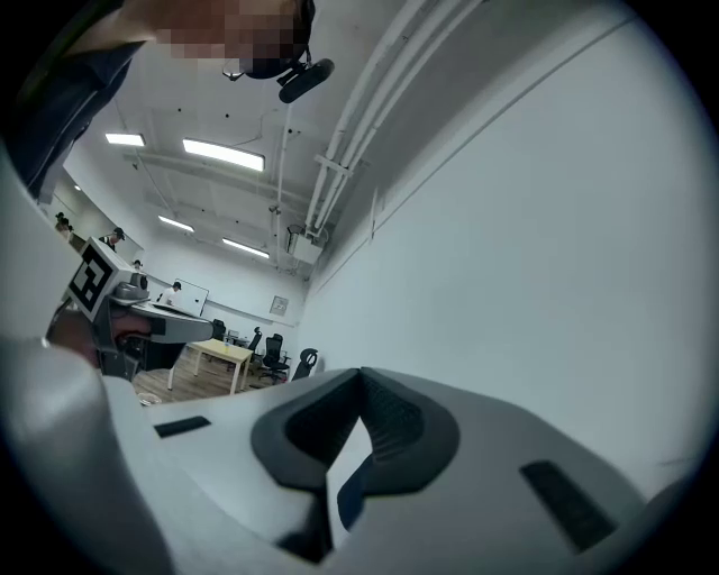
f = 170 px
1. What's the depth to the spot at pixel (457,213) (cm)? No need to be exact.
55 centimeters from the camera.
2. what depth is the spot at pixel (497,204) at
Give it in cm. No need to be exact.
About 40 centimeters from the camera.
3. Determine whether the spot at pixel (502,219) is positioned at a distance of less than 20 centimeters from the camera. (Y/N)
N
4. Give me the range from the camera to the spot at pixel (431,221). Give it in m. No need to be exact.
Approximately 0.69 meters.
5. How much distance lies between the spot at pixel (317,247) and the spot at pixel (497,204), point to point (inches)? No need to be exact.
Around 114 inches, point to point.
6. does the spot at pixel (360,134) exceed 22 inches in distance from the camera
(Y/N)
Y
